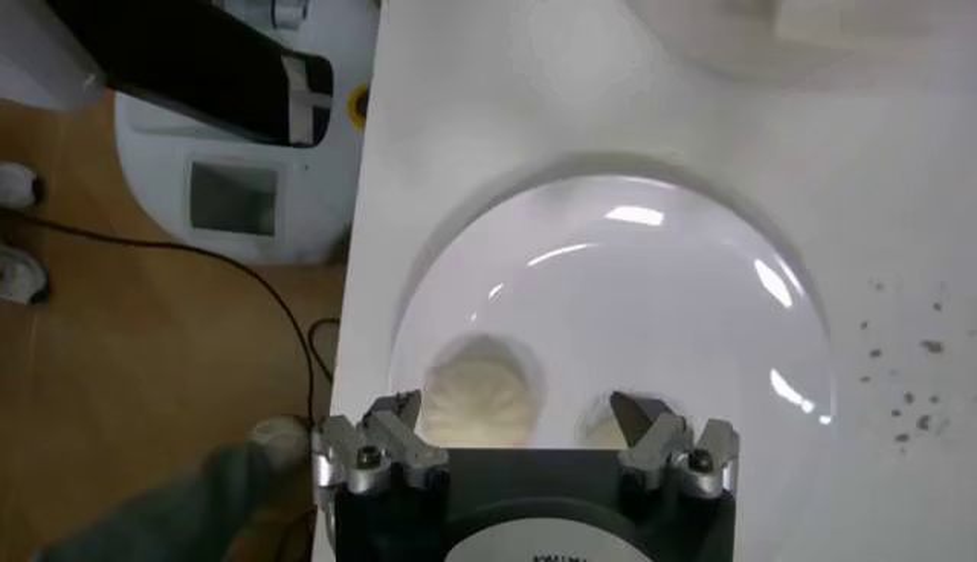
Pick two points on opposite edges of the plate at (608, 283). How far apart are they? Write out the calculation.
True size: about 30.4 cm
Edges: (449, 244), (832, 430)
Apparent size = sqrt((832 - 449)^2 + (430 - 244)^2) = 426 px
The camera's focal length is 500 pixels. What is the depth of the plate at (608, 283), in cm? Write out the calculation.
Distance from the camera = focal length * true size / apparent size = 500 * 30.4 / 426 = 35.7 cm
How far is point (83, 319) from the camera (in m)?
1.20
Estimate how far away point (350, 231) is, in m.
0.98
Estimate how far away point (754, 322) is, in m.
0.36
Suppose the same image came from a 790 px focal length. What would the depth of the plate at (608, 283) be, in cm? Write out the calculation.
Distance from the camera = focal length * true size / apparent size = 790 * 30.4 / 426 = 56.4 cm
